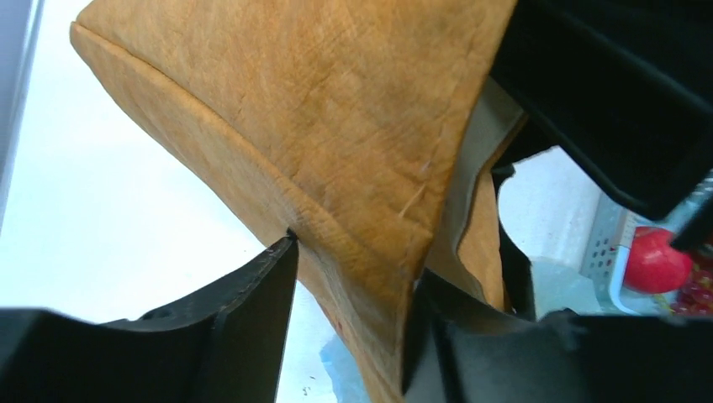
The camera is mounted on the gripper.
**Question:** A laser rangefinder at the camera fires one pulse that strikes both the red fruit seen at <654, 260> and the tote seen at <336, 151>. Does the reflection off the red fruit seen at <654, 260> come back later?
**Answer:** Yes.

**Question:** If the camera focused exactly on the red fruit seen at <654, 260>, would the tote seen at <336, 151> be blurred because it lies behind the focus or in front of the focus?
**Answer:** In front of the focus.

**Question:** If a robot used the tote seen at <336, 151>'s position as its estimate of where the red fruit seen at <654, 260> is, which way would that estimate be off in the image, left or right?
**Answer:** Left.

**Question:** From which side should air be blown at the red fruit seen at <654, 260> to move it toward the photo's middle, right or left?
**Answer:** Right.

